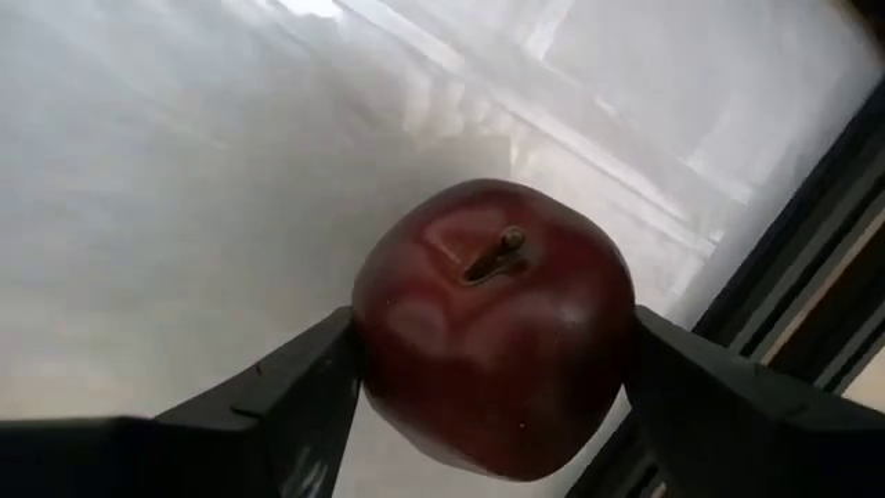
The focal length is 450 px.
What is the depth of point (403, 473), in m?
0.200
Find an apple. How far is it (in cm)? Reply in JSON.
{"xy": [492, 288], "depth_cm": 8.5}
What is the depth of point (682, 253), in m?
0.196
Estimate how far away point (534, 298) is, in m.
0.083
